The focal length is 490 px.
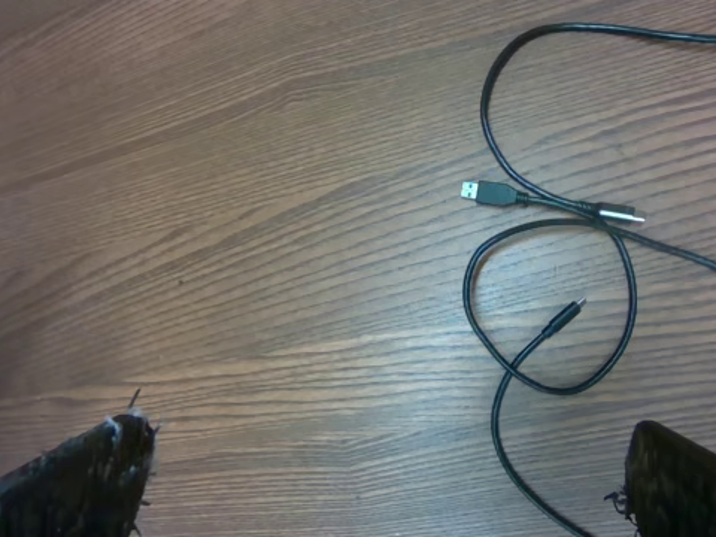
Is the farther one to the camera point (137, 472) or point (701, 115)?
point (701, 115)

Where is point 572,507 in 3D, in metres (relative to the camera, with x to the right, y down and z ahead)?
(0.139, 0.156, 0.304)

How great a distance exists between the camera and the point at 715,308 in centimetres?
28.9

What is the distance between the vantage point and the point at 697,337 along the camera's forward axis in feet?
0.953

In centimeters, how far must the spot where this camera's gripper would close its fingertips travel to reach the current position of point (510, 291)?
25.8

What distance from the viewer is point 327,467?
361 mm

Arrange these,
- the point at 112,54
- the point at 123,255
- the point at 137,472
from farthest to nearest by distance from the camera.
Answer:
the point at 112,54
the point at 123,255
the point at 137,472

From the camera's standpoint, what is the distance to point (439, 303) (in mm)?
348

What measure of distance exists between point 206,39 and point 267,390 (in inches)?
12.39

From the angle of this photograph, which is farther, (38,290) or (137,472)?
(38,290)

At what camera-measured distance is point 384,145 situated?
0.376 metres

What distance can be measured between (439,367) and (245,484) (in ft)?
0.585

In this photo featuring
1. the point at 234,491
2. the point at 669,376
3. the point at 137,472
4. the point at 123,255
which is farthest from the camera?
the point at 123,255

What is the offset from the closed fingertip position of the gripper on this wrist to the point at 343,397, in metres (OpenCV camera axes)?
(-0.017, 0.062, 0.269)

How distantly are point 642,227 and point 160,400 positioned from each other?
394 mm

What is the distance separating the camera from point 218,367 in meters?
0.401

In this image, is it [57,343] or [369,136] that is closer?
[369,136]

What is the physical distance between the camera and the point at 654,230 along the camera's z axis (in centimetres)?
30.6

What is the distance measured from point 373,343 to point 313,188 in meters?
0.132

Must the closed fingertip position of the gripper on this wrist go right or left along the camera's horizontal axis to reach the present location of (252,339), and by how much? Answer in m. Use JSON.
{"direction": "left", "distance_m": 0.090}

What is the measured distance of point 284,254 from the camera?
39.4 centimetres

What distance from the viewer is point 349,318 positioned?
36.9 cm

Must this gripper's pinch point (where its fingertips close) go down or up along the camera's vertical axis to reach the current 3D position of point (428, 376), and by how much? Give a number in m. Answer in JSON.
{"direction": "down", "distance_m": 0.043}

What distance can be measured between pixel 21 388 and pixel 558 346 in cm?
47.2

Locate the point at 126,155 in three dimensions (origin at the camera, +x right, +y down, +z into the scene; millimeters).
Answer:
(-212, -104, 459)

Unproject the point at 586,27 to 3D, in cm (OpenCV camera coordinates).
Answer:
(16.4, -17.3, 33.2)

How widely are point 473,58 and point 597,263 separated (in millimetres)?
178
